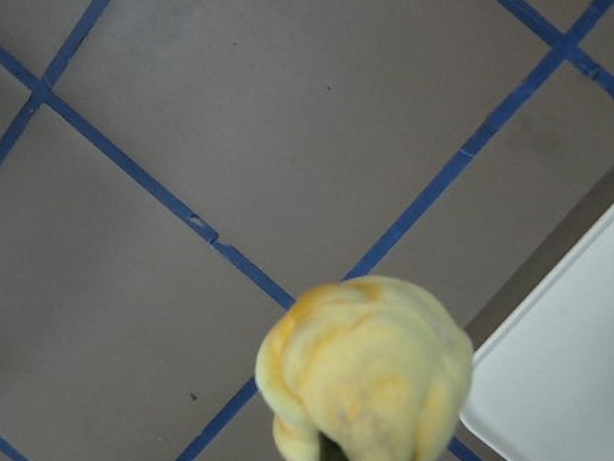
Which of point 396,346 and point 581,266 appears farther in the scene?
point 581,266

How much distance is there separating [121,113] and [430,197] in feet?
0.706

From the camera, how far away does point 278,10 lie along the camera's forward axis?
41.6 cm

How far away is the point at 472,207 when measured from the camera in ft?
1.374

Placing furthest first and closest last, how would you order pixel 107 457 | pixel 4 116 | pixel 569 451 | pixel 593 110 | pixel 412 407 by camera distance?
pixel 107 457
pixel 4 116
pixel 569 451
pixel 593 110
pixel 412 407

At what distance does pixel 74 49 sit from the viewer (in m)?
0.447

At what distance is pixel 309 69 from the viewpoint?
0.420 meters

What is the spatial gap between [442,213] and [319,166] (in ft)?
0.280

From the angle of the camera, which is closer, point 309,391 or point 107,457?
point 309,391

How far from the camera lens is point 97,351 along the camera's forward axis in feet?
1.614

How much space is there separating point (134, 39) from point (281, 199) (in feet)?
0.469

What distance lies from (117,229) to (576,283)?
0.311 meters

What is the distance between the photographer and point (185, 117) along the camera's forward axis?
1.450 feet

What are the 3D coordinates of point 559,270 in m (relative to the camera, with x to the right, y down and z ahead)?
(0.159, 0.025, 0.410)

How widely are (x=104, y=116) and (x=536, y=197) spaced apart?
0.291m

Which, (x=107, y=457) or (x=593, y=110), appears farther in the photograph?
(x=107, y=457)

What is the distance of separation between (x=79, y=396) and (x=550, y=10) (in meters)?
0.423

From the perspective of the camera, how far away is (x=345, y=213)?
0.435 meters

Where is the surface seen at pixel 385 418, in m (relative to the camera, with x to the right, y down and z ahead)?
(0.015, 0.036, 0.126)

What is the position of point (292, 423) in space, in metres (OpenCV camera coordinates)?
(-0.003, 0.042, 0.146)

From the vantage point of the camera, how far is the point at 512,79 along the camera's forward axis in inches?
15.68

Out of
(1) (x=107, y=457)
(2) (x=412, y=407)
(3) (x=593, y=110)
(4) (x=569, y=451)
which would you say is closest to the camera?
(2) (x=412, y=407)

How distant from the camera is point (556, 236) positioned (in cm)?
41.3
